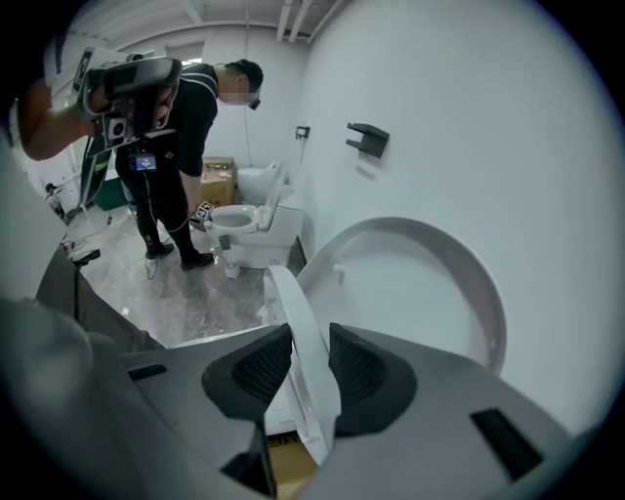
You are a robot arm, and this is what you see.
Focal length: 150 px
- range to the lid located at (419, 293): 6.2 in
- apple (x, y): can't see any apple
- point (288, 122) distance from viewpoint: 65.7 in
